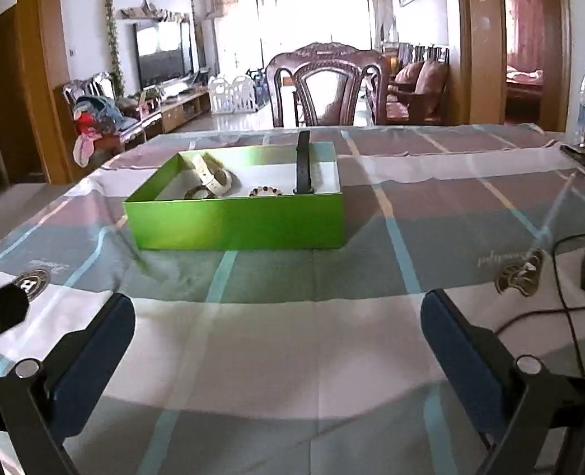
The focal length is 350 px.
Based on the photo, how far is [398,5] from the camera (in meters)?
4.178

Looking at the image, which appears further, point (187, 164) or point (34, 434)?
point (187, 164)

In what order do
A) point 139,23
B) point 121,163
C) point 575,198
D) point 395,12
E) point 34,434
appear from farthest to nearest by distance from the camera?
point 395,12, point 139,23, point 121,163, point 575,198, point 34,434

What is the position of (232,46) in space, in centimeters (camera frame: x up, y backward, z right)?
(337.6, -537.8, -105.8)

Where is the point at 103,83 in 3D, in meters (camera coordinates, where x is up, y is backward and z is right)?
(1.721, -3.235, -2.175)

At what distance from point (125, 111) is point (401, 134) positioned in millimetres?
3346

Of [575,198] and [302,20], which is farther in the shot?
[302,20]

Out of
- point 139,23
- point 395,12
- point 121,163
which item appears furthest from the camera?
point 395,12

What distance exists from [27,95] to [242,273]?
356.6 cm

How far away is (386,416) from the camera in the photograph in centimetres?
22.3

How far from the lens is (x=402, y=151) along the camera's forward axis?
0.706 meters

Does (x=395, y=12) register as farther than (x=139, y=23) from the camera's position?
Yes

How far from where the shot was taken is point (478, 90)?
6.438 ft

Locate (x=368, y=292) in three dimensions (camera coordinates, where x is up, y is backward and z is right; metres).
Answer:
(-0.058, -0.348, 0.078)

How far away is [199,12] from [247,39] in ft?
3.490

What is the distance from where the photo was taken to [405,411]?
0.223m

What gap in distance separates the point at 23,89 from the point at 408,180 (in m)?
3.664

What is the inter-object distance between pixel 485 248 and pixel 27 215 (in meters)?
3.269

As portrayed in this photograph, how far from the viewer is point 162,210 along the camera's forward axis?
0.400 meters

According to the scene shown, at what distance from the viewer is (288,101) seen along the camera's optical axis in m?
1.177

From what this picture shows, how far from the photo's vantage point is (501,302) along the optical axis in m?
0.290

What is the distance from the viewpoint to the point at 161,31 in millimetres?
4159

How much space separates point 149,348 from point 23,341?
16.4 cm
